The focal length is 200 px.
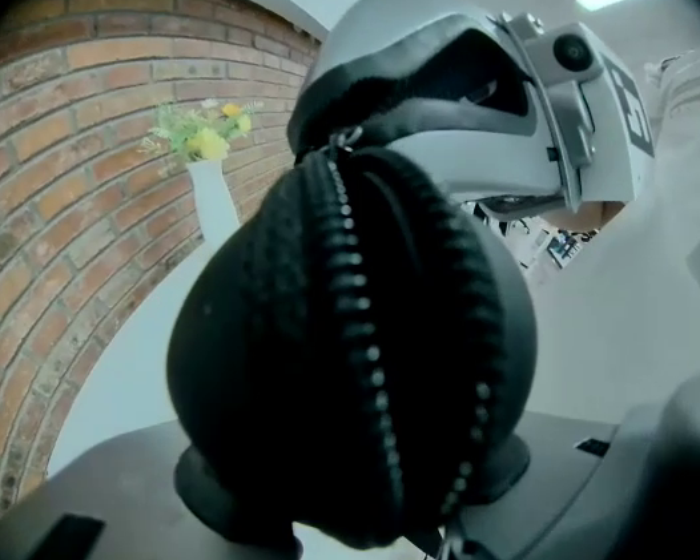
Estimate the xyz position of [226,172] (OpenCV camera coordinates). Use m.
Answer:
(-0.395, -0.354, 0.558)

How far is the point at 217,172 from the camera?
1.171ft

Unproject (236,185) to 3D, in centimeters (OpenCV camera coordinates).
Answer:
(-39.4, -33.4, 62.0)

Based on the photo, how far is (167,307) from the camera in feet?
1.105

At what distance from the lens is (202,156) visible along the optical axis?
299 millimetres

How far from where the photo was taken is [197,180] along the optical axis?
1.105 feet

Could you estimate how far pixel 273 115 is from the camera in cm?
65.8

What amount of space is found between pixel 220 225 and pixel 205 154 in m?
0.168

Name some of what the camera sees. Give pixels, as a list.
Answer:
- glasses case [256,341]
- zipper [359,287]

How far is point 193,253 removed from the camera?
0.457 meters

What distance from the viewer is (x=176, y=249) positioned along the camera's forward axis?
455 millimetres

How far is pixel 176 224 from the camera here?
43.6 cm
